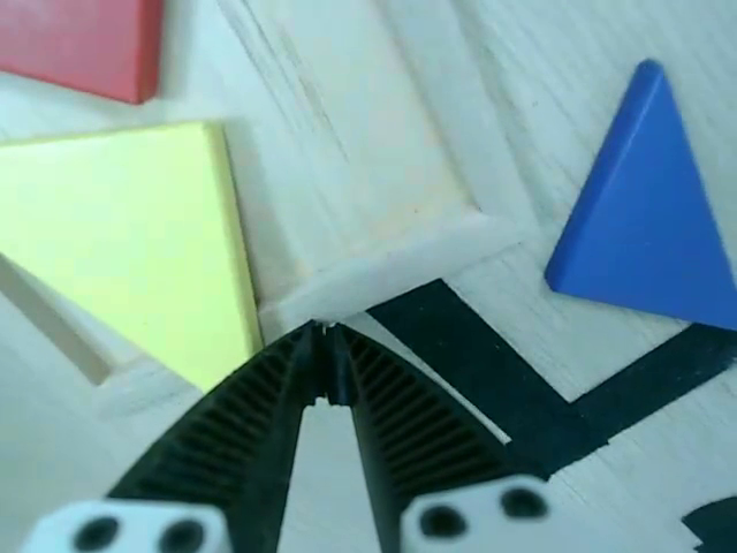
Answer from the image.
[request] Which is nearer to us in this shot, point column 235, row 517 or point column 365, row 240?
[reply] point column 235, row 517
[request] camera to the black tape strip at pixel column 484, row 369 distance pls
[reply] 0.135 metres
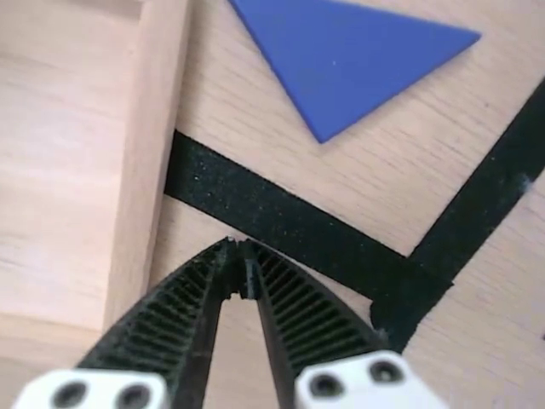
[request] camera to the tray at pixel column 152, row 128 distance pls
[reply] 0.103 metres
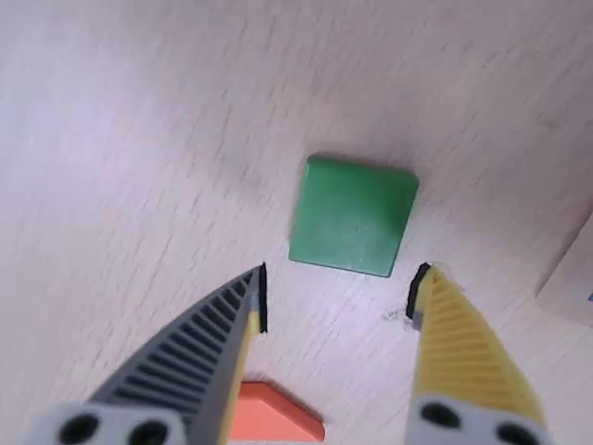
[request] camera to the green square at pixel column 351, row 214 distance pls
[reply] 0.137 metres
